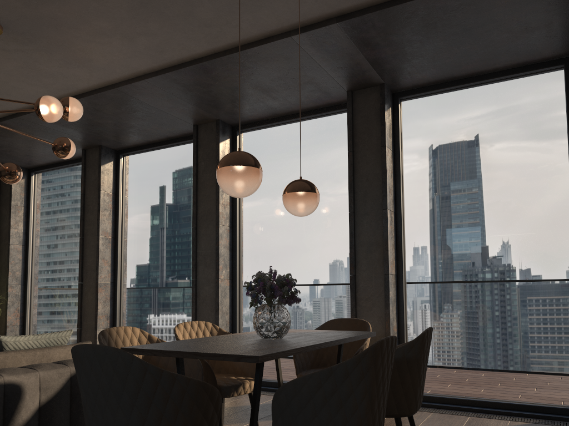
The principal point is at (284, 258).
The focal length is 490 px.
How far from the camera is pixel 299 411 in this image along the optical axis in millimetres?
1960

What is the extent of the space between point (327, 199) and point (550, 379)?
2624mm

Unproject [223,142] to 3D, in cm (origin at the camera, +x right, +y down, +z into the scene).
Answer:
(-70, -131, 558)

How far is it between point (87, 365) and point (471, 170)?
12.5 feet

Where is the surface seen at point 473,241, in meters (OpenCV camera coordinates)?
(1.71, -0.15, 4.43)

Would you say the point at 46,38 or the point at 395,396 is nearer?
the point at 395,396

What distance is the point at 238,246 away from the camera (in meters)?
5.64

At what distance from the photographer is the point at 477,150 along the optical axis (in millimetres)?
4464

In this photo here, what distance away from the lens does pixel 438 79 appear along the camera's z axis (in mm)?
4556

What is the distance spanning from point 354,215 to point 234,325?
1909 mm

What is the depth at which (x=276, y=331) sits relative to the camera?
2676 millimetres

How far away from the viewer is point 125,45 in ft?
13.1

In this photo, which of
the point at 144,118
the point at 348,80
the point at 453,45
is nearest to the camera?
the point at 453,45

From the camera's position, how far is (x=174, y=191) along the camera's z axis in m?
6.19

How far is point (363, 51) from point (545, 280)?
96.4 inches

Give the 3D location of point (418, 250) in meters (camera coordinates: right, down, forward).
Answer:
(1.27, -0.07, 4.66)

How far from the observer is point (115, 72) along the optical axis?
14.7 ft

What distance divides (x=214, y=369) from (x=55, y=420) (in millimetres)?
1043

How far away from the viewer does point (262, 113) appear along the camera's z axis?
5384mm

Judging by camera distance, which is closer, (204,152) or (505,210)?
(505,210)

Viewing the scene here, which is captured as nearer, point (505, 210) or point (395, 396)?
point (395, 396)

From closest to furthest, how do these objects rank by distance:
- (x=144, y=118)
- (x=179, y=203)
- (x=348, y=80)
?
(x=348, y=80), (x=144, y=118), (x=179, y=203)

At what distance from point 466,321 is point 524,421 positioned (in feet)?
3.03
